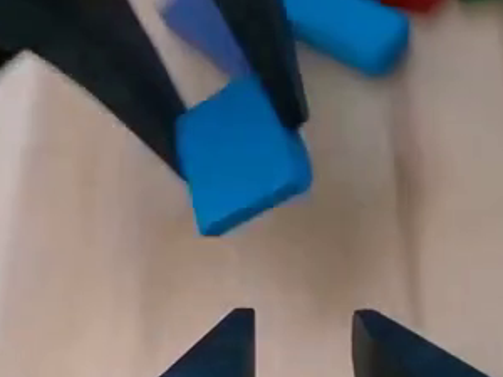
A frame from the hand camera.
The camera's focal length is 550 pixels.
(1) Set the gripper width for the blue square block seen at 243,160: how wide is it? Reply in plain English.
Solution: 29 millimetres wide.
